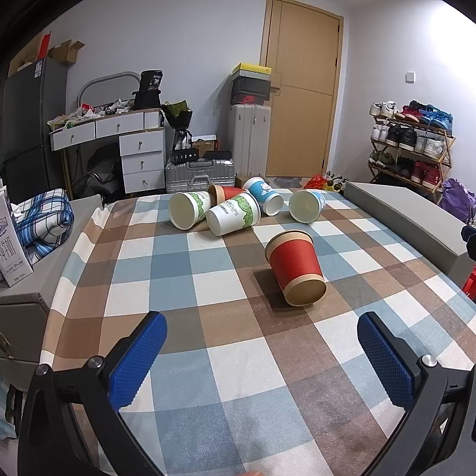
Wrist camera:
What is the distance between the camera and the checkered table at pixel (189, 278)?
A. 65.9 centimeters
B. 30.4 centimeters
B.
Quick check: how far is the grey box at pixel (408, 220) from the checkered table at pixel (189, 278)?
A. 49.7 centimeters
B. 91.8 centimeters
A.
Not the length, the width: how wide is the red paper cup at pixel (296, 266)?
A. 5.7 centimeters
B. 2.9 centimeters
A.
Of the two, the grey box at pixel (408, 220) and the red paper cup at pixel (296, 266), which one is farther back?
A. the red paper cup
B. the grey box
B.
